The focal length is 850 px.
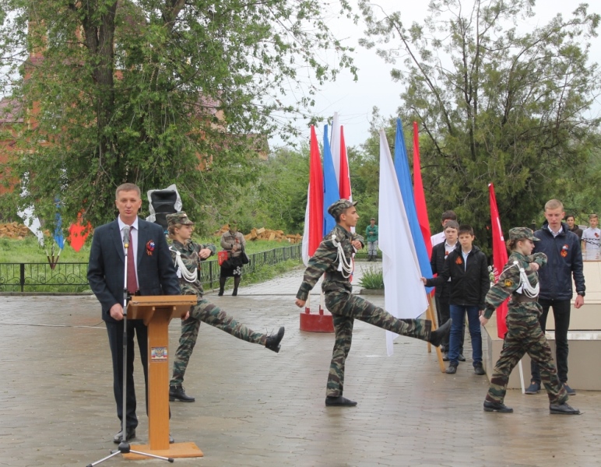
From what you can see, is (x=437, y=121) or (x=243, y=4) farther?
(x=437, y=121)

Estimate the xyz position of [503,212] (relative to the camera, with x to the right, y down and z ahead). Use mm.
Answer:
(5201, -549, 21875)

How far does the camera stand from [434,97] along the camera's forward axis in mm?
22203

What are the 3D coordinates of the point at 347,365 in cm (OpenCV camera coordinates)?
(60, 169, 1090)

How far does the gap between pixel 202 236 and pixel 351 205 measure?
1168 cm

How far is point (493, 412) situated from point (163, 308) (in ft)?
11.5

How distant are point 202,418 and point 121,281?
6.10 feet

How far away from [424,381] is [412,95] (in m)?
13.7

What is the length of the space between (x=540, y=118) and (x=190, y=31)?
9119 mm

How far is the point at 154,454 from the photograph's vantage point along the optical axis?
238 inches

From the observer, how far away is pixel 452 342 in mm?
10383

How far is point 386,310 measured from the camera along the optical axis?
886 centimetres

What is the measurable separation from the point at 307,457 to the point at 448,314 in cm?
562

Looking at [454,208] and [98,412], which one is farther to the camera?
[454,208]

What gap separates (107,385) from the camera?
9320 mm

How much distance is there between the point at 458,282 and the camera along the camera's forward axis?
1023cm

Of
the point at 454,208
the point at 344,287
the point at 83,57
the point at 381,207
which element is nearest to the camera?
the point at 344,287

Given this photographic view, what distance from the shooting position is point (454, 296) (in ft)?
33.7

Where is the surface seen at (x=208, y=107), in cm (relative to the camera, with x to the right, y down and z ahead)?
(-203, -277, 1880)

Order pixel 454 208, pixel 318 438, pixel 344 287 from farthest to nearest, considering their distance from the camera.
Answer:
pixel 454 208, pixel 344 287, pixel 318 438

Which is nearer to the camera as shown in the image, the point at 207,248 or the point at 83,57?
the point at 207,248

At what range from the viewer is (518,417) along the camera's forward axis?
7.71 m

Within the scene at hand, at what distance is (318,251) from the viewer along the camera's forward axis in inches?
322
